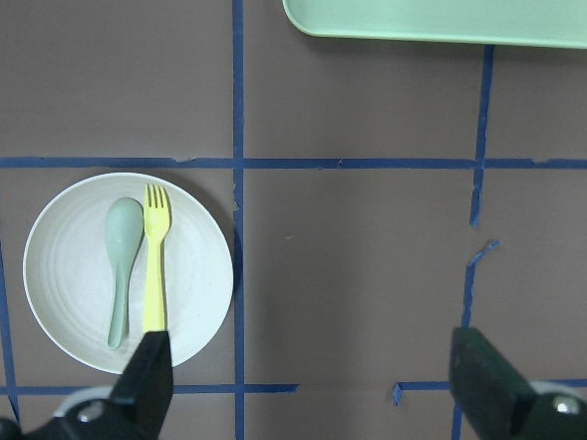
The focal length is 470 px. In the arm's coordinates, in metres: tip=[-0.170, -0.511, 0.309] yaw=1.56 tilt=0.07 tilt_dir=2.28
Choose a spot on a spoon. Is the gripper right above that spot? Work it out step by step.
Spoon: at (125, 220)
Spot straight below the gripper: (278, 218)
Gap right in the picture ≈ -0.146 m
Gap up in the picture ≈ 0.003 m
Picture right, in the arm's axes = (cos(yaw), sin(yaw)) = (cos(1.56), sin(1.56)) = (0.011, 1.000)
Picture up, in the arm's axes = (-sin(yaw), cos(yaw)) = (-1.000, 0.011)
Move = gap right · picture right + gap up · picture up = -0.146 · (0.011, 1.000) + 0.003 · (-1.000, 0.011) = (-0.005, -0.146) m
Target = tip + move = (-0.170, -0.511) + (-0.005, -0.146) = (-0.175, -0.657) m
Distance to move = √((-0.005)² + (-0.146)²) = 0.146 m
Lined up (within 0.02 m)? 0.146 ≥ 0.02, so no
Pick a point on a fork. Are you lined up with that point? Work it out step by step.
Fork: at (155, 199)
Spot straight below the gripper: (278, 218)
Gap right in the picture ≈ -0.116 m
Gap up in the picture ≈ 0.023 m
Picture right, in the arm's axes = (cos(yaw), sin(yaw)) = (cos(1.56), sin(1.56)) = (0.011, 1.000)
Picture up, in the arm's axes = (-sin(yaw), cos(yaw)) = (-1.000, 0.011)
Move = gap right · picture right + gap up · picture up = -0.116 · (0.011, 1.000) + 0.023 · (-1.000, 0.011) = (-0.024, -0.116) m
Target = tip + move = (-0.170, -0.511) + (-0.024, -0.116) = (-0.194, -0.627) m
Distance to move = √((-0.024)² + (-0.116)²) = 0.118 m
Lined up (within 0.02 m)? 0.118 ≥ 0.02, so no
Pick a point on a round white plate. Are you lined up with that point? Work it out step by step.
Round white plate: at (67, 274)
Spot straight below the gripper: (278, 218)
Gap right in the picture ≈ -0.209 m
Gap up in the picture ≈ -0.052 m
Picture right, in the arm's axes = (cos(yaw), sin(yaw)) = (cos(1.56), sin(1.56)) = (0.011, 1.000)
Picture up, in the arm's axes = (-sin(yaw), cos(yaw)) = (-1.000, 0.011)
Move = gap right · picture right + gap up · picture up = -0.209 · (0.011, 1.000) + (-0.052) · (-1.000, 0.011) = (0.050, -0.210) m
Target = tip + move = (-0.170, -0.511) + (0.050, -0.210) = (-0.120, -0.721) m
Distance to move = √(0.050² + (-0.210)²) = 0.216 m
Lined up (within 0.02 m)? 0.216 ≥ 0.02, so no
